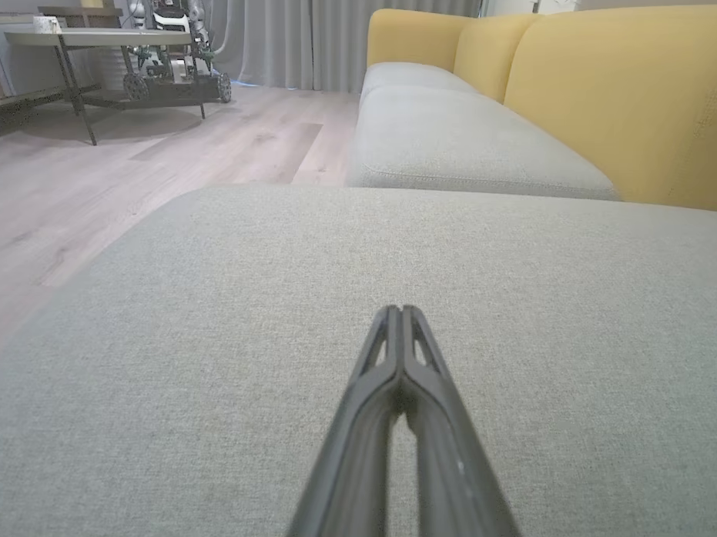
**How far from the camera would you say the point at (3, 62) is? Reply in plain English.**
Roughly 194.5cm from the viewpoint.

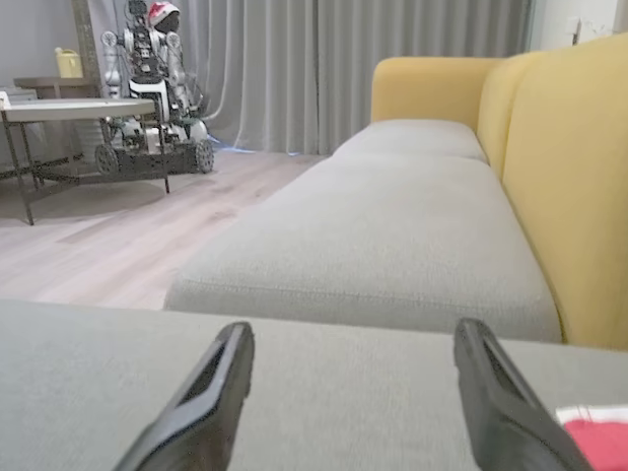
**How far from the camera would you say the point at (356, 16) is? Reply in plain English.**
Roughly 375.3cm from the viewpoint.

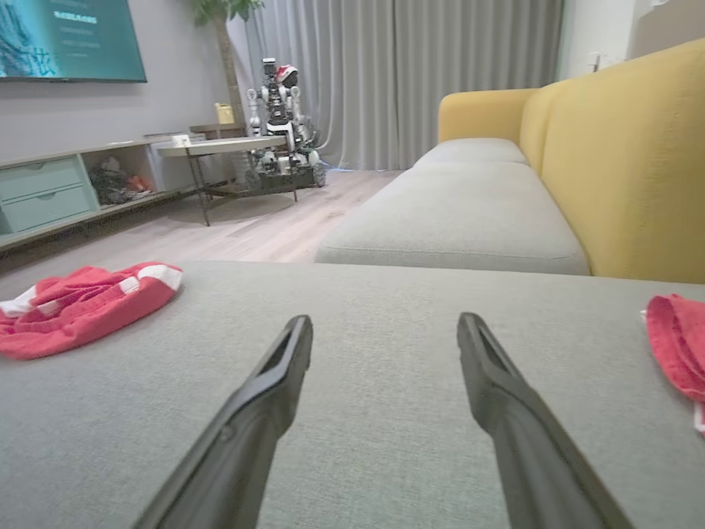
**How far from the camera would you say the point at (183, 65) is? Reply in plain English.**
Roughly 325.2cm from the viewpoint.

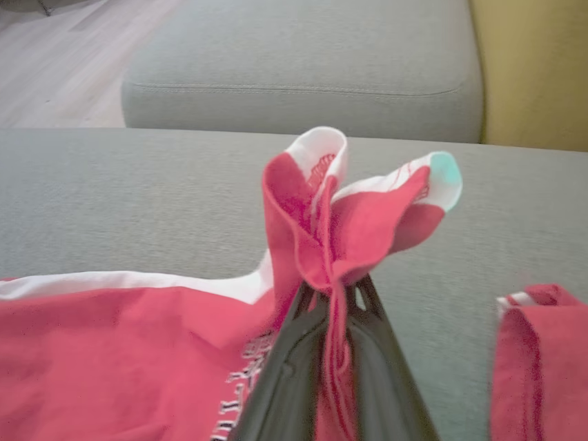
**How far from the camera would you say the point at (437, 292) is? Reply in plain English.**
Roughly 21.5cm from the viewpoint.

